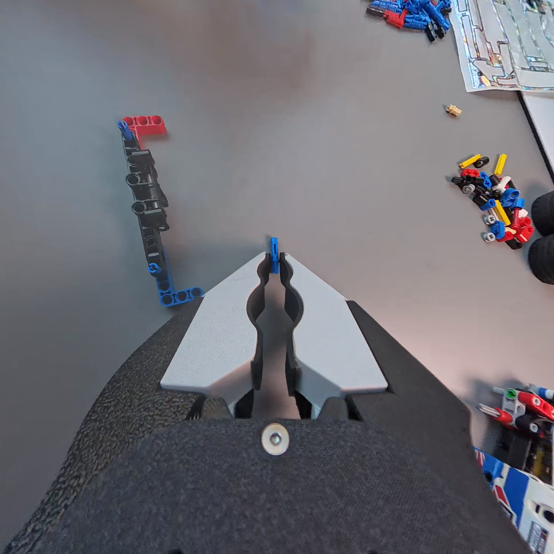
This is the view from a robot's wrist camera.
If you stretched a string from pixel [30, 420] straight to pixel [73, 280], how long would it be in m? No need to be exact.
Answer: approx. 0.07m
If you stretched a string from pixel [310, 120] straight to pixel [62, 235], how long would it be in m? No need to be exact.
Answer: approx. 0.18m
If you stretched a string from pixel [273, 190] straight to pixel [243, 192], how long would it be in m? No need to be exact.
Answer: approx. 0.02m
Depth of pixel [243, 192] from the viewer in m? No need to be exact.
Answer: approx. 0.16m
What's the distance from my viewpoint to pixel [61, 102] in m? No need to be exact.
Answer: approx. 0.14m
camera to pixel [30, 420] distance pls
[m] No need to be exact.
Answer: approx. 0.12m
Work out whether pixel [310, 120] or pixel [62, 235] is the more distant one.
Answer: pixel [310, 120]
